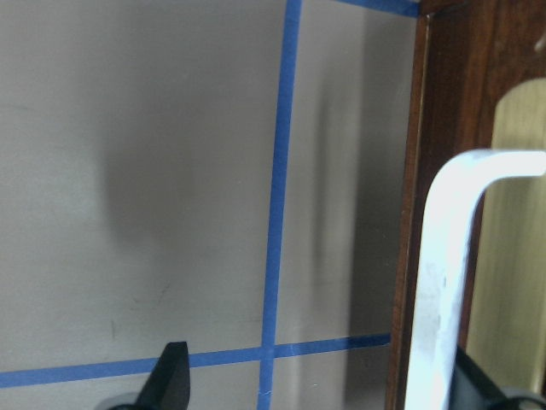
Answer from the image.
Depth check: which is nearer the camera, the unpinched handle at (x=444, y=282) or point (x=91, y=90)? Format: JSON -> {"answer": "unpinched handle at (x=444, y=282)"}
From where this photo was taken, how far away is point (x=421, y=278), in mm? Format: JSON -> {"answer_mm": 150}
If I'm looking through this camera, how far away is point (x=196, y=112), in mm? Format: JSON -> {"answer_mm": 244}
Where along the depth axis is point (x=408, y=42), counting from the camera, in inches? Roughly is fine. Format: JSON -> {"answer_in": 11}
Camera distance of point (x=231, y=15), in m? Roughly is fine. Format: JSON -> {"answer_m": 0.24}
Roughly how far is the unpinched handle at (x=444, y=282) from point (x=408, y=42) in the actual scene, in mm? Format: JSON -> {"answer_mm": 199}
